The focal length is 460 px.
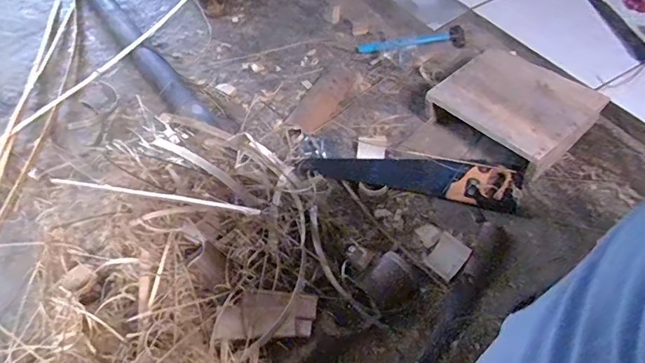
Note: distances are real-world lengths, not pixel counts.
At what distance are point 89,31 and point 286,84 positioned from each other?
0.655 meters

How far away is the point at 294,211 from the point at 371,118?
41.7 centimetres

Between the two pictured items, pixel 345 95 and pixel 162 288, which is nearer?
pixel 162 288

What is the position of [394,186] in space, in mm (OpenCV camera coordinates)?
(147, 11, 935)

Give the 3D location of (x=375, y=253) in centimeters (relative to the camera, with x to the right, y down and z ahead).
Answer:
(10.1, 13.8, 87.3)

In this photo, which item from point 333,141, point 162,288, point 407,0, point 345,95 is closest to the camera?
point 162,288

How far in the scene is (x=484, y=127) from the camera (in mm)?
903

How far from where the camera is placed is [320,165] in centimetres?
96.9

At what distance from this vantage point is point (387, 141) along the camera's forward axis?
1032mm

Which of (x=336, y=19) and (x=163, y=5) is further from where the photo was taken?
(x=163, y=5)

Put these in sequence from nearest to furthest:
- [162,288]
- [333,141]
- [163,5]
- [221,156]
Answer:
[162,288] < [221,156] < [333,141] < [163,5]

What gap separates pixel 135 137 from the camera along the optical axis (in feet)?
3.495

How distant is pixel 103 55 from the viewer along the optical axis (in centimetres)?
126.7

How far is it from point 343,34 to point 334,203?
56.9 cm

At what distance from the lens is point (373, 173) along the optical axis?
37.75 inches

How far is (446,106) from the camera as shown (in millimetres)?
959

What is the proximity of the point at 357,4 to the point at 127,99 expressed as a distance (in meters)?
0.709

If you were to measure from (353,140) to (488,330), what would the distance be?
48.9cm

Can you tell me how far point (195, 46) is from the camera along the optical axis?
1306 millimetres

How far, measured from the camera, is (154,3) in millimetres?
1475

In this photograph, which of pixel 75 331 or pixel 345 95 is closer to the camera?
pixel 75 331

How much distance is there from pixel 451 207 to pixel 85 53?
3.623 feet

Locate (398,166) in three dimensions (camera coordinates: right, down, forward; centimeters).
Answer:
(15.9, -3.1, 95.0)
